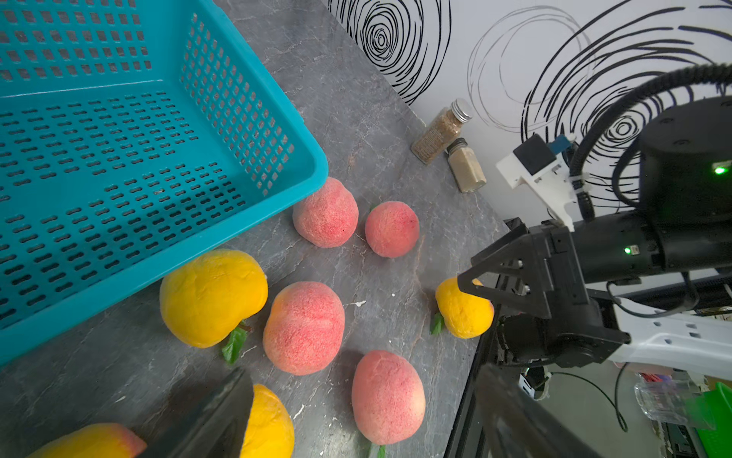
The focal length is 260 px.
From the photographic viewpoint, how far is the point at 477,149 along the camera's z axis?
1.990 feet

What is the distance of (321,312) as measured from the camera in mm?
224

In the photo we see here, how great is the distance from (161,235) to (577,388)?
2.314 feet

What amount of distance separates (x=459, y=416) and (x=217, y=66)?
485 mm

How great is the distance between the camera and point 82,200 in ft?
0.74

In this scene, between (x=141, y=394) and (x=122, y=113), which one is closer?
(x=141, y=394)

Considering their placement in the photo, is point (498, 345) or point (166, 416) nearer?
point (166, 416)

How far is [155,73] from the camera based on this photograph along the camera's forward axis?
29.3 cm

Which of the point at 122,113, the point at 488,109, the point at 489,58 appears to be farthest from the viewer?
the point at 488,109

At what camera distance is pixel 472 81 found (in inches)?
21.31

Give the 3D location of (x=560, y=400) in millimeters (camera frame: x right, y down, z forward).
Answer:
(347, 277, 449)

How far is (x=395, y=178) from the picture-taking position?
0.46m

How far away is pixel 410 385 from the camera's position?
24.2 centimetres

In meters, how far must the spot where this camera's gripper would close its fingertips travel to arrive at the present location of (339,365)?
0.21

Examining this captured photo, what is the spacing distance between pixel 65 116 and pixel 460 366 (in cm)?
52.7

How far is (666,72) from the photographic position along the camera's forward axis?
1.303ft

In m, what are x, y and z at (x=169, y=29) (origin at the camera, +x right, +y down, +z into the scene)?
(-0.205, -0.200, 0.271)

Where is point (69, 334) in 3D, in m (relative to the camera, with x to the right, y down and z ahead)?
(-0.223, 0.073, 0.194)

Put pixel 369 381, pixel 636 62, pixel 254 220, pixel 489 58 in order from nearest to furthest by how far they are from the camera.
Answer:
pixel 254 220 < pixel 369 381 < pixel 636 62 < pixel 489 58

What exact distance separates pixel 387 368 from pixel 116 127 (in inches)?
13.96

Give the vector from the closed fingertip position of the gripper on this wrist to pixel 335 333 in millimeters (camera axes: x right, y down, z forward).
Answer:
(-25, 35, 134)

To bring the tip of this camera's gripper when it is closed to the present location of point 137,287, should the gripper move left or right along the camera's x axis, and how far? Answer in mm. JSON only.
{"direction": "left", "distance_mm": 126}

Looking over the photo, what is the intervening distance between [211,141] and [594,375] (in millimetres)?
798

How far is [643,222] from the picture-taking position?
215 mm

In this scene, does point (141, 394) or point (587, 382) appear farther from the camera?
point (587, 382)

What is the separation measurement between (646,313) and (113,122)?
63.1 centimetres

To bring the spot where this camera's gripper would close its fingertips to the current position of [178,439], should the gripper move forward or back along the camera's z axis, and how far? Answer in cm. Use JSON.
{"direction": "back", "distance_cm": 3.4}
